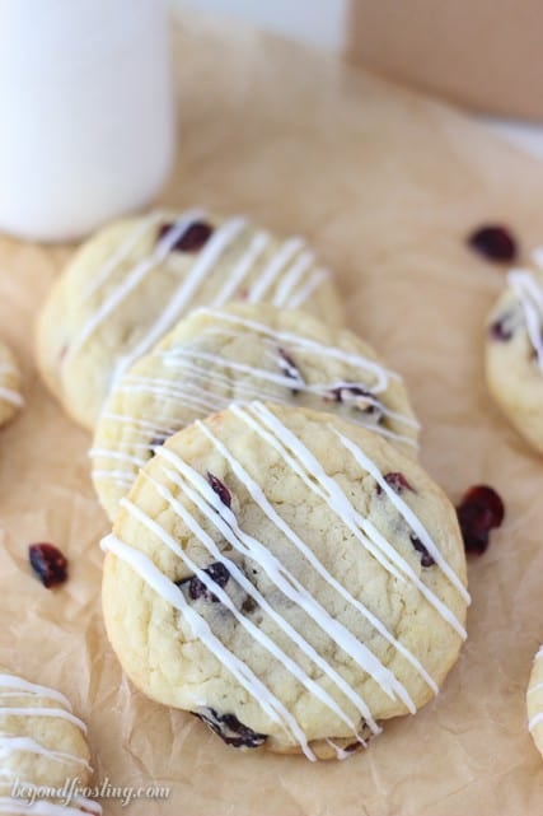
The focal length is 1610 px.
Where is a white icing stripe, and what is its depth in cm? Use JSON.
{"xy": [310, 554], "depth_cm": 32.9}
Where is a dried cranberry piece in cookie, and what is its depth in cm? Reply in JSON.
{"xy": [230, 730], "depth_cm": 32.2}
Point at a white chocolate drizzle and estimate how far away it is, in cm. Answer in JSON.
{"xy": [277, 574], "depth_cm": 32.4}
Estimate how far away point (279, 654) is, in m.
0.32
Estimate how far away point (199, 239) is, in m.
0.41
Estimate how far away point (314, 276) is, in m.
0.41
